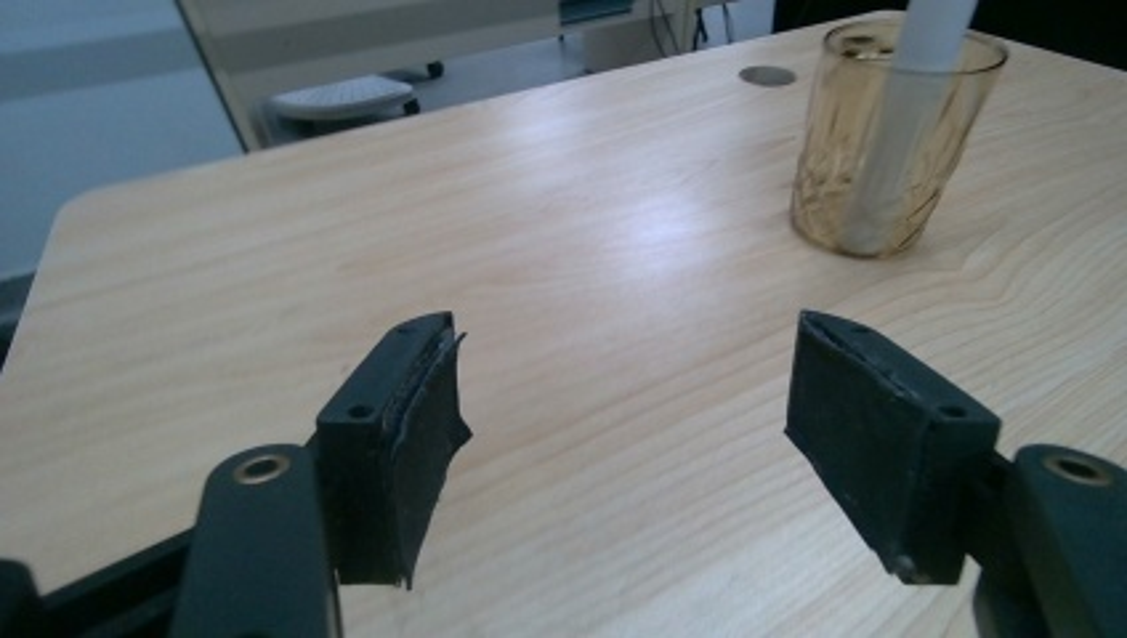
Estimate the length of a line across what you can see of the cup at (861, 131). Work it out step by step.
Actual size ≈ 7.2 cm
Edge pixels: (808, 118), (960, 156)
Apparent size = √((960 − 808)² + (156 − 118)²) = 157 px
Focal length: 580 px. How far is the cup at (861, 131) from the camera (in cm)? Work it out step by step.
Depth = focal length × actual size / apparent size = 580 × 7.2 / 157 = 26.6 cm
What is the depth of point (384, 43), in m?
1.28
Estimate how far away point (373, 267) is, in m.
0.33
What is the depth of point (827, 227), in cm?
30.8
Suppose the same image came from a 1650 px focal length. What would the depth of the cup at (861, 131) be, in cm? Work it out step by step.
Depth = focal length × actual size / apparent size = 1650 × 7.2 / 157 = 75.7 cm
